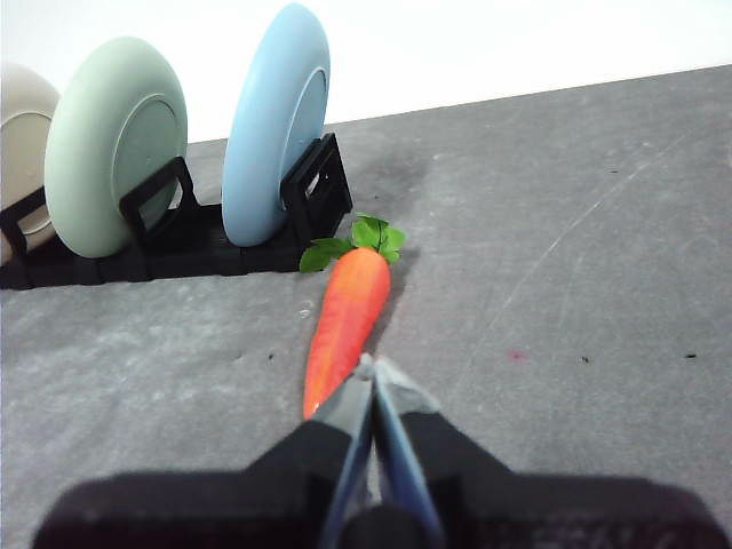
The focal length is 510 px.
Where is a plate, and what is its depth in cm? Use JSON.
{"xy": [120, 122], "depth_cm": 39.8}
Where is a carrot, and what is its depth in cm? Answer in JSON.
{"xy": [359, 285], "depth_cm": 33.8}
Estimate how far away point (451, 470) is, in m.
0.080
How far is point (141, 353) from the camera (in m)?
0.377
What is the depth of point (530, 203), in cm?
45.1
